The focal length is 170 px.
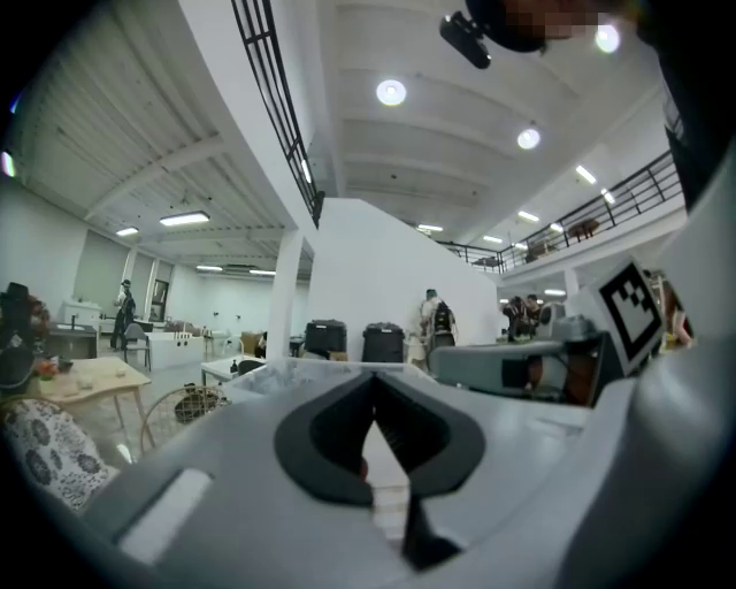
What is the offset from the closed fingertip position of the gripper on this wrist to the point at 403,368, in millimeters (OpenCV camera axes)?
(146, 337, 650)

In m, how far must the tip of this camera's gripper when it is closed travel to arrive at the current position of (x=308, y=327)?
2.389

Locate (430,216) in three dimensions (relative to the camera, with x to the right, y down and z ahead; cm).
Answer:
(287.0, -328.7, 766.9)

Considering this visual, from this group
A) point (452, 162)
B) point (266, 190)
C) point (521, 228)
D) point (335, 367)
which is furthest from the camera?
point (521, 228)

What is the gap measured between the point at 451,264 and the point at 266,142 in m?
3.715

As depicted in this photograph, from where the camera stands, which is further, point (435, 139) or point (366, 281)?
point (435, 139)

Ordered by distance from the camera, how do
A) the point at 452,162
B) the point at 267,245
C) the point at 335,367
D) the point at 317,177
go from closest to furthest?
the point at 335,367
the point at 267,245
the point at 452,162
the point at 317,177

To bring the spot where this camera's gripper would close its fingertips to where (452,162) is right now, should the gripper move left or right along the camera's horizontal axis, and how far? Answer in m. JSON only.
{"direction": "right", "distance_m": 2.858}

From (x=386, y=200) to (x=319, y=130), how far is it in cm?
430.0

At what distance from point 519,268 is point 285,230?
21.287 ft

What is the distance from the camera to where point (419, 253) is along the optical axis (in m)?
3.501

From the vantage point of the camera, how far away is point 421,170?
17.803 ft

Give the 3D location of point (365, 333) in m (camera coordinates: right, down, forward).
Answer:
(-0.075, 0.686, 2.457)

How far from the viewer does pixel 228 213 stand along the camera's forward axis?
2.247 metres

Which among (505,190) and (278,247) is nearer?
(278,247)

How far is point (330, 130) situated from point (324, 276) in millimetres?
3510

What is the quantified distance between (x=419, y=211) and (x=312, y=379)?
8.111 meters

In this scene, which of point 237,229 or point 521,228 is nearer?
point 237,229

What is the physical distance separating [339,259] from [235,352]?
461.4cm

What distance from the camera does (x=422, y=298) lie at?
3323 mm

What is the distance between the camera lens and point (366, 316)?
311.9 centimetres

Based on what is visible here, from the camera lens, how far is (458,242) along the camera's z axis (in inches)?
362.64

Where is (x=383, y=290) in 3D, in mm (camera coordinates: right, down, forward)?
(251, 86, 3257)

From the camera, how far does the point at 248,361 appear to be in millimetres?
1305

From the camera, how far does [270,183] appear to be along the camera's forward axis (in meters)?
1.455

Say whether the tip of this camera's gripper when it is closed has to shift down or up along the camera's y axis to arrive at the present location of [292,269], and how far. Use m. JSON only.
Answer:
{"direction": "up", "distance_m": 0.282}

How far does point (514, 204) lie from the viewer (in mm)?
5434
